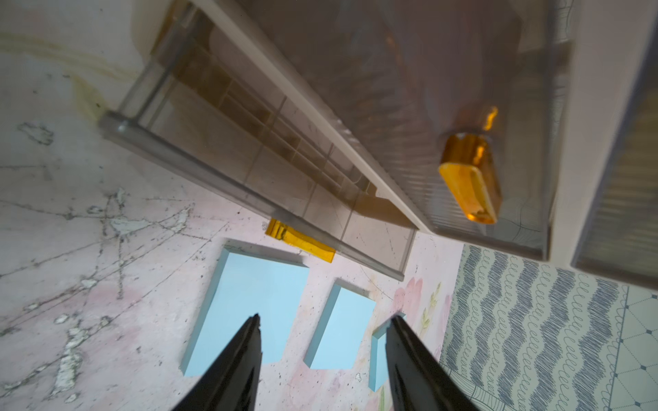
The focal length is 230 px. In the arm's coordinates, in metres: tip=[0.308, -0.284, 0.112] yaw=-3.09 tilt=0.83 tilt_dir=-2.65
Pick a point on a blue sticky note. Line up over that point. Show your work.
Blue sticky note: at (254, 284)
Where the gripper would land: (234, 265)
Gap right in the picture ≈ 0.014 m
Gap up in the picture ≈ -0.018 m
Picture right, in the arm's axes = (cos(yaw), sin(yaw)) = (cos(-3.09), sin(-3.09)) = (-0.999, -0.052)
Picture up, in the arm's axes = (-sin(yaw), cos(yaw)) = (0.052, -0.999)
Move = gap right * picture right + gap up * picture up = 0.014 * (-0.999, -0.052) + (-0.018) * (0.052, -0.999) = (-0.015, 0.017) m
New position = tip + move = (0.308, -0.284) + (-0.015, 0.017) = (0.293, -0.267) m
Length of the move = sqrt((-0.015)^2 + 0.017^2) = 0.023 m
Lined up before moving (within 0.02 m)? 0.023 >= 0.02, so no
